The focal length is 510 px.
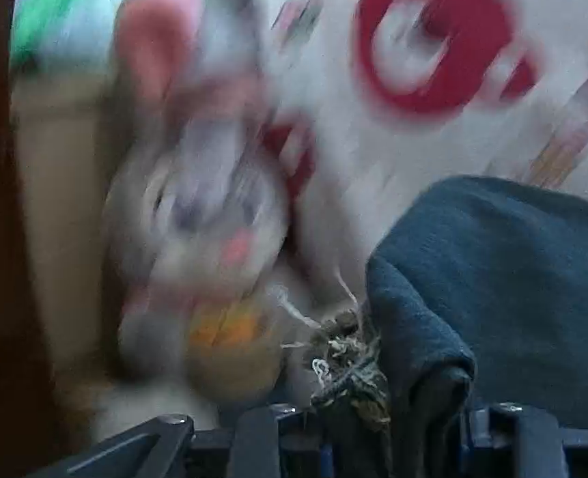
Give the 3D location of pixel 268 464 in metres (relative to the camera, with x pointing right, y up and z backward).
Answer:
(-0.005, -0.037, -0.079)

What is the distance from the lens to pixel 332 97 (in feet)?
1.826

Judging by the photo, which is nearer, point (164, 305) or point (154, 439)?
point (154, 439)

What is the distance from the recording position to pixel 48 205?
17.81 inches

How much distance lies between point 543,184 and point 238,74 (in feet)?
0.988

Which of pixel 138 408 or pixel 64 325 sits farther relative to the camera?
pixel 64 325

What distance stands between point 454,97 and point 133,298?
37.4 cm

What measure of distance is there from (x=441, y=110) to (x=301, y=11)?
22.0cm

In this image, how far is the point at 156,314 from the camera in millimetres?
462

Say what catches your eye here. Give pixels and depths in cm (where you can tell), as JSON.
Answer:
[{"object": "dark cloth", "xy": [563, 293]}, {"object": "blurry toy bunny", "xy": [201, 199], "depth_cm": 44.1}]

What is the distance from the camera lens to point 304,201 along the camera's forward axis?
22.38 inches

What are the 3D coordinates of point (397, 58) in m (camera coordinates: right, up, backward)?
(0.106, 0.199, -0.529)

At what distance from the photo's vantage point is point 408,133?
1.723 ft

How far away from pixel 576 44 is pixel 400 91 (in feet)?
0.632

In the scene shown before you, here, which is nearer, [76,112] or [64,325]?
[76,112]

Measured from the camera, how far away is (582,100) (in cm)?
41.9

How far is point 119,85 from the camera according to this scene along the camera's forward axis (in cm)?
43.7

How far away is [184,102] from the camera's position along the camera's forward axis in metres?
0.419
